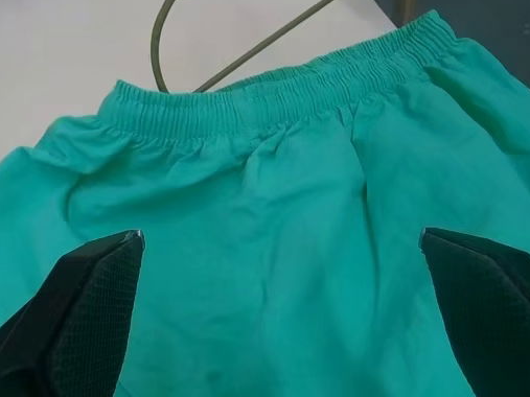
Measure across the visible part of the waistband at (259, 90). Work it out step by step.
True size ≈ 20.9 cm
Edges: (110, 124), (449, 49)
Apparent size = sqrt((449 - 110)^2 + (124 - 49)^2) = 347 px
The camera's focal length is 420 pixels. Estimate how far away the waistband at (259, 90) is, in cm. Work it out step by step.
Depth = focal length * true size / apparent size = 420 * 20.9 / 347 = 25.3 cm
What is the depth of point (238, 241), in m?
0.21
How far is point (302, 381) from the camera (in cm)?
16.3
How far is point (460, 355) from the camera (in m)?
0.09
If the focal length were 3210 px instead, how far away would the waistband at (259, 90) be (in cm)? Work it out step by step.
Depth = focal length * true size / apparent size = 3210 * 20.9 / 347 = 193.3 cm
